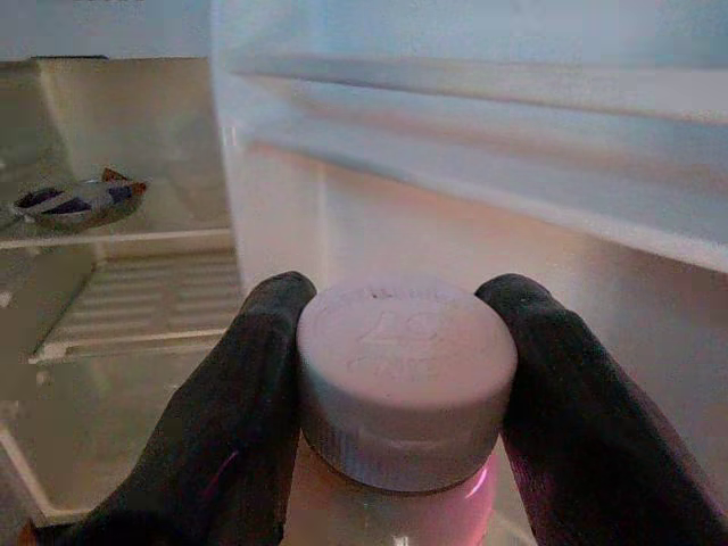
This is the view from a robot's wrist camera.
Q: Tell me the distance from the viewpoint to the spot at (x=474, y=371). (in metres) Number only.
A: 0.070
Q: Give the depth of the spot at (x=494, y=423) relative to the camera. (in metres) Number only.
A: 0.072
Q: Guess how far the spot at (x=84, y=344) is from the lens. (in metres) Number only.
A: 0.640
